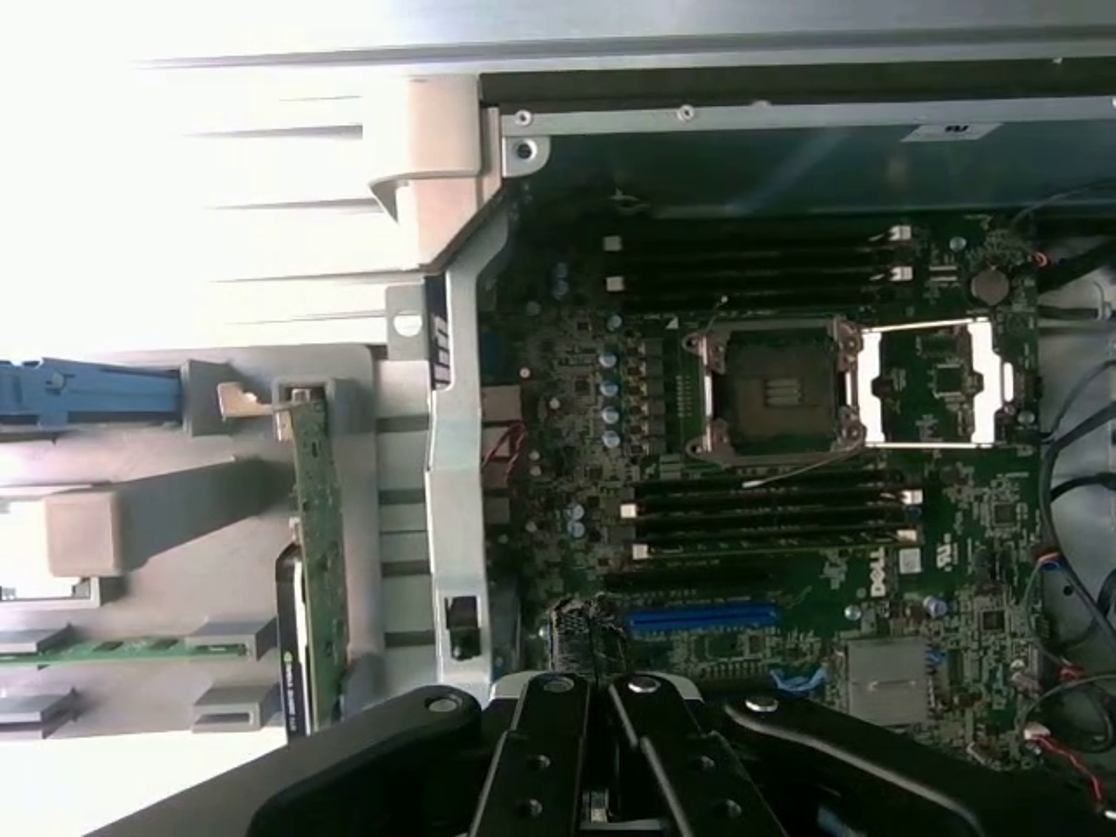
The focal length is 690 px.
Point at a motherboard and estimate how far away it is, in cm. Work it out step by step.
Location: (738, 527)
Edge pixels: (759, 679), (761, 222)
Apparent size = sqrt((761 - 759)^2 + (679 - 222)^2) = 457 px
Actual size: about 24.3 cm
Distance from the camera = focal length * actual size / apparent size = 690 * 24.3 / 457 = 36.7 cm
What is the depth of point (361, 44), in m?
0.37
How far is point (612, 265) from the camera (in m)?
0.35
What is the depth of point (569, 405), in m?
0.36
